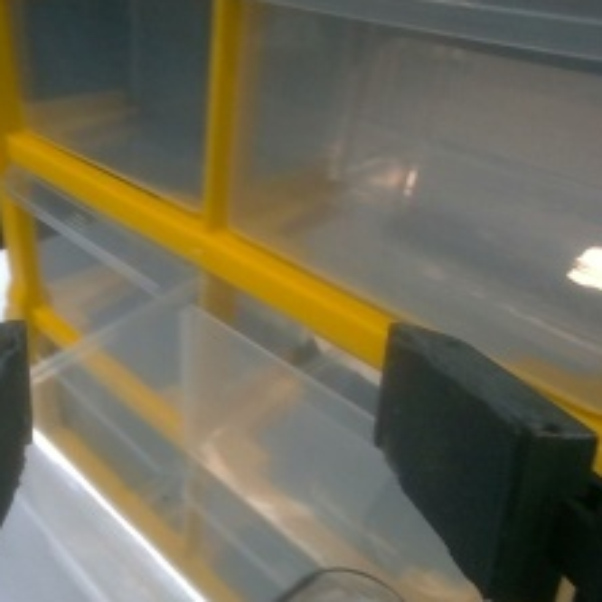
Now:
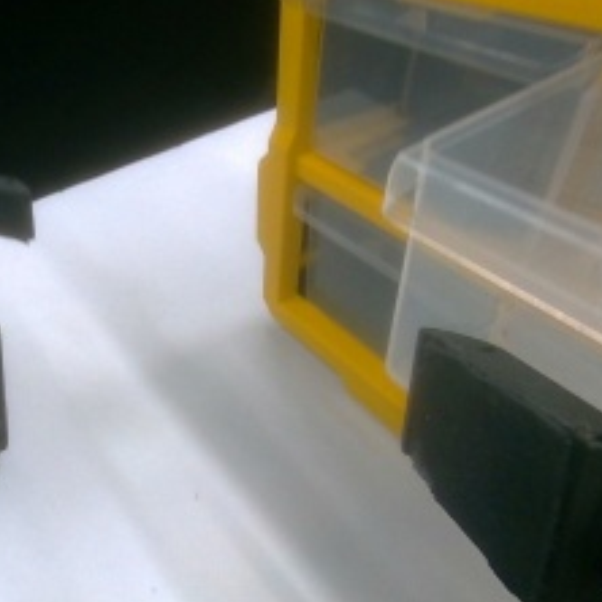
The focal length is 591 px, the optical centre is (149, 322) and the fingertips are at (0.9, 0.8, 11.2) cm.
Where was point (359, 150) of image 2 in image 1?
[85, 303]
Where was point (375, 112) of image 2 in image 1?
[96, 269]
